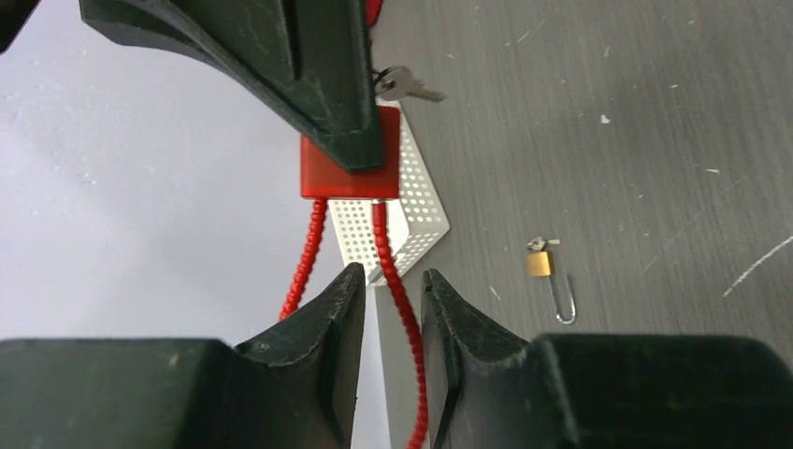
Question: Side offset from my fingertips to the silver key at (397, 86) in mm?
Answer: 3 millimetres right.

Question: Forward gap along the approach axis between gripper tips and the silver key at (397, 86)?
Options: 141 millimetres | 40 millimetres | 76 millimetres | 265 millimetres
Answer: 40 millimetres

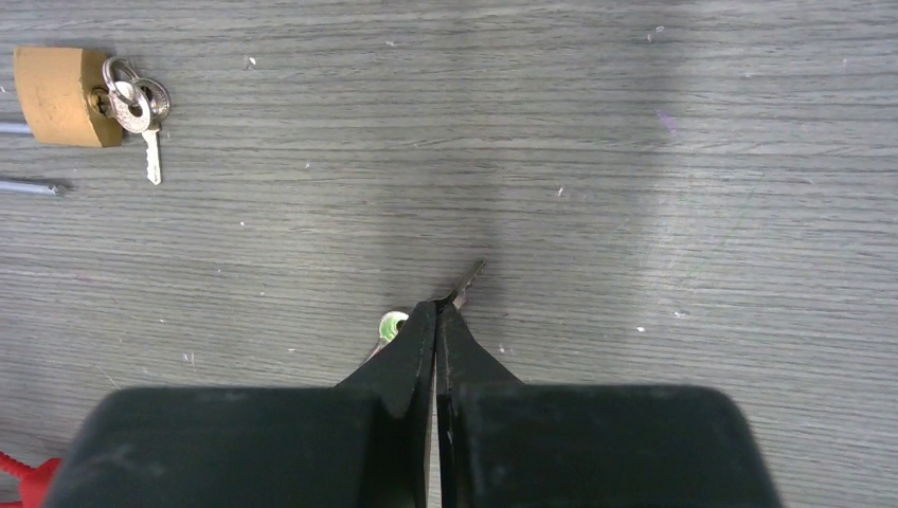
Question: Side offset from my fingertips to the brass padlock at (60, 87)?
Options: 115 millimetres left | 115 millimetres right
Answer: 115 millimetres left

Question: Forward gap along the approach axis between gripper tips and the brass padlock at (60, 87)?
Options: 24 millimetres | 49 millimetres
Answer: 49 millimetres

